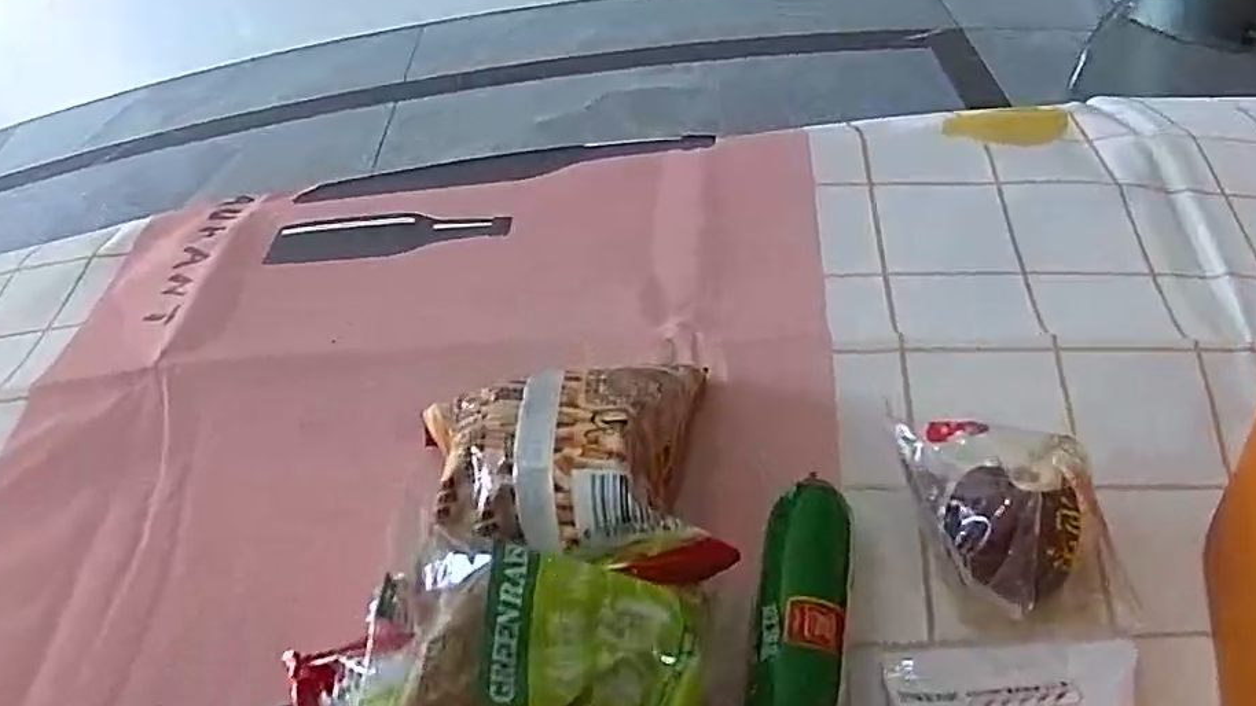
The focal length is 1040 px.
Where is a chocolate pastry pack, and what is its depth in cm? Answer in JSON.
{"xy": [1012, 525], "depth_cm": 22.8}
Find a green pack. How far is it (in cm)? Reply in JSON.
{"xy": [572, 677], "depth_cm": 20.0}
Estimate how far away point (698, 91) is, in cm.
125.2
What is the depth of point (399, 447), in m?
0.32
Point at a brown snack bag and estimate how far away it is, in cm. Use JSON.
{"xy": [558, 458], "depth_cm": 24.1}
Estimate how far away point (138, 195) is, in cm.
136.2
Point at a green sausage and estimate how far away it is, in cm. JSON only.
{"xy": [799, 647], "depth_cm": 23.0}
